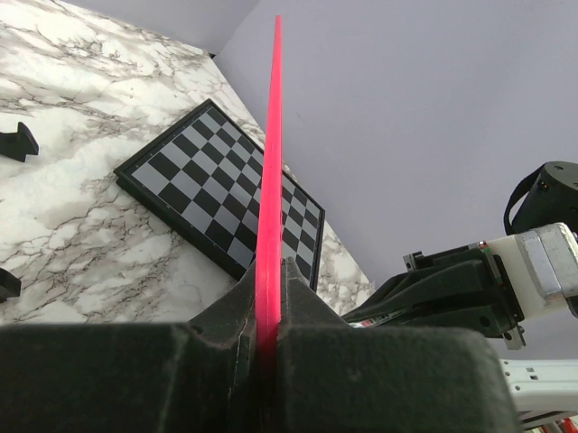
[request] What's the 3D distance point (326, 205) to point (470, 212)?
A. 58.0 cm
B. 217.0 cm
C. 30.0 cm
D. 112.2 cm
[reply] C.
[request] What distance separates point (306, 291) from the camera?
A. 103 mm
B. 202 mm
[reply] A.
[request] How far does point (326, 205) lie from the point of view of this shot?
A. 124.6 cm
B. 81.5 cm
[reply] B.
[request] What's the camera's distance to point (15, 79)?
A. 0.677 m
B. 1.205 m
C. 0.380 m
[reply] C.
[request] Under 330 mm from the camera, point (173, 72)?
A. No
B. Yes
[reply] A.
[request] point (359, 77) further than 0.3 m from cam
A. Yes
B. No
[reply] A.
